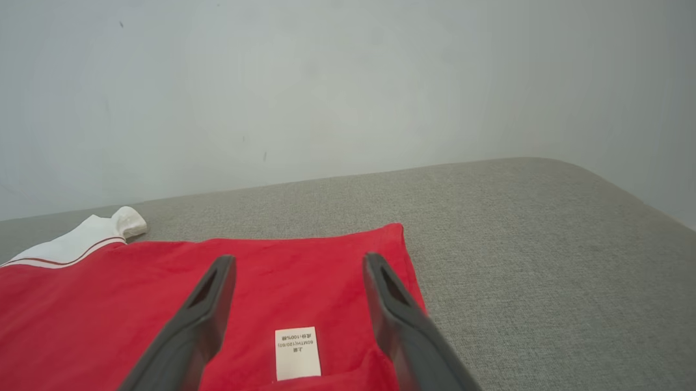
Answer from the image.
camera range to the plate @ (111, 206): Not visible.
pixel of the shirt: (121, 302)
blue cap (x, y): No blue cap in view.
